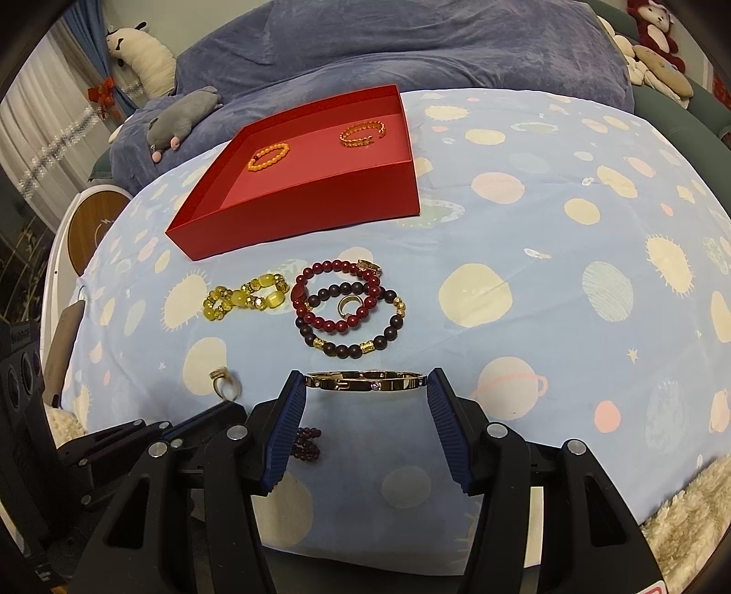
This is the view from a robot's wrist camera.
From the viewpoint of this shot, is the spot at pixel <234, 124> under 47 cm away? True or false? false
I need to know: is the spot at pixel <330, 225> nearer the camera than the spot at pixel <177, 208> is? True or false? true
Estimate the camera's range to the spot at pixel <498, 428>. 7.6 cm
